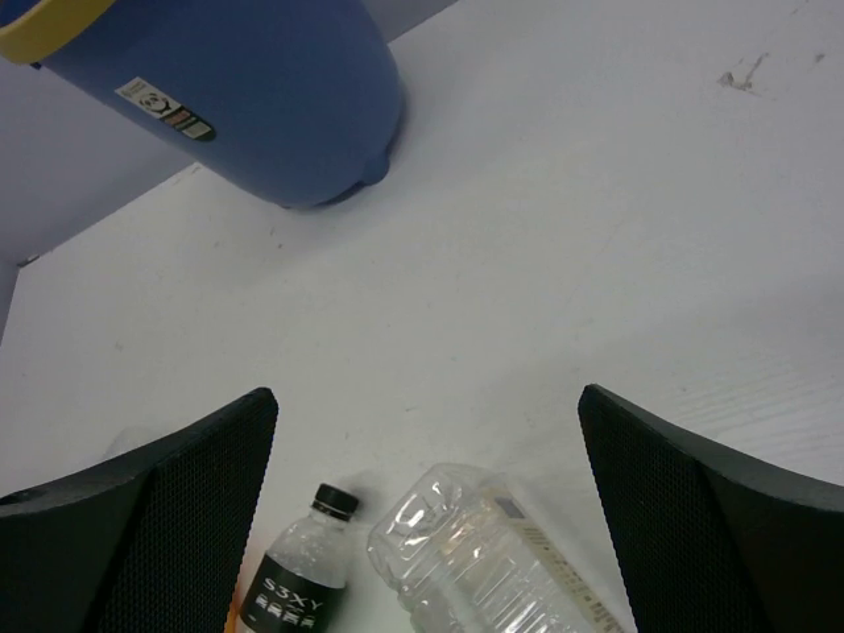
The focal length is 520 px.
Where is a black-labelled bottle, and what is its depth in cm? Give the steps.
Location: (297, 587)
Endpoints: (267, 551), (344, 586)
Size in pixels = √((344 − 267)² + (586 − 551)²) = 85 px
Actual size ≈ 5.9 cm
Depth = focal length × actual size / size in pixels = 520 × 5.9 / 85 = 36.1 cm
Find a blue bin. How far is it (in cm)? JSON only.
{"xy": [277, 91], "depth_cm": 38.3}
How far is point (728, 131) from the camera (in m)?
0.36
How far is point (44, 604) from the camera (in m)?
0.06
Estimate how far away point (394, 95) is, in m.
0.47
